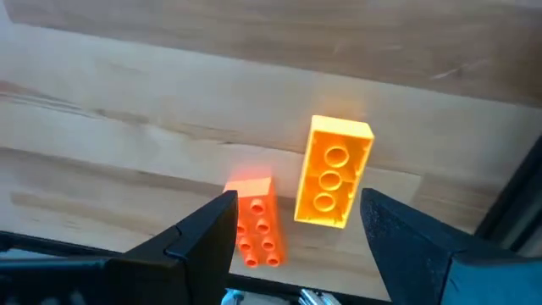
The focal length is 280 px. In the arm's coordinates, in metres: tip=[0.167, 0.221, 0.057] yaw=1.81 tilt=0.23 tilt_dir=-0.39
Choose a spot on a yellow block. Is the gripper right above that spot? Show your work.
Yellow block: pixel (332, 172)
Going straight down, the gripper lands at: (307, 143)
Offset right in the image ≈ 0.014 m
Offset up in the image ≈ -0.015 m
Image right, in the arm's axes = (cos(yaw), sin(yaw)) = (cos(1.81), sin(1.81)) = (-0.237, 0.972)
Image up, in the arm's axes = (-sin(yaw), cos(yaw)) = (-0.972, -0.237)
Move = offset right · image right + offset up · image up = 0.014 · (-0.237, 0.972) + (-0.015) · (-0.972, -0.237) = (0.011, 0.017) m
Target = tip + move = (0.167, 0.221) + (0.011, 0.017) = (0.178, 0.238) m
Distance to move = √(0.011² + 0.017²) = 0.02025 m
Lined up (within 0.02 m)? 0.02025 ≥ 0.02, so no
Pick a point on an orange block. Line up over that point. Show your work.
Orange block: pixel (252, 222)
Going straight down, the gripper lands at: (307, 143)
Offset right in the image ≈ -0.032 m
Offset up in the image ≈ -0.059 m
Image right, in the arm's axes = (cos(yaw), sin(yaw)) = (cos(1.81), sin(1.81)) = (-0.237, 0.972)
Image up, in the arm's axes = (-sin(yaw), cos(yaw)) = (-0.972, -0.237)
Move = offset right · image right + offset up · image up = -0.032 · (-0.237, 0.972) + (-0.059) · (-0.972, -0.237) = (0.065, -0.017) m
Target = tip + move = (0.167, 0.221) + (0.065, -0.017) = (0.232, 0.204) m
Distance to move = √(0.065² + (-0.017)²) = 0.067 m
Already lined up (within 0.02 m)? 0.067 ≥ 0.02, so no
